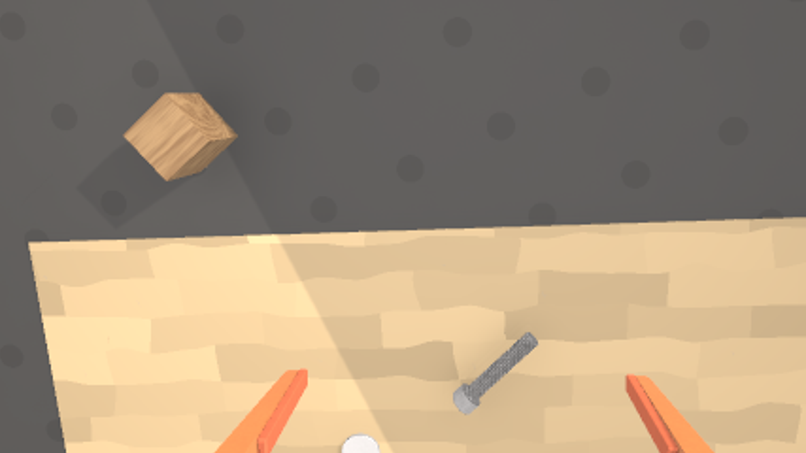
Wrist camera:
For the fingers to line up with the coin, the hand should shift 5 centimeters left.
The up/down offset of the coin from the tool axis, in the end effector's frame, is 11 centimeters down.
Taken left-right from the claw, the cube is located 12 centimeters left.
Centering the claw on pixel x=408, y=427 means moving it 3 centimeters left and 10 centimeters down.
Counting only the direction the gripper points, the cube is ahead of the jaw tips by 9 centimeters.
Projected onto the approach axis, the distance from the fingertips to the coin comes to 11 centimeters.
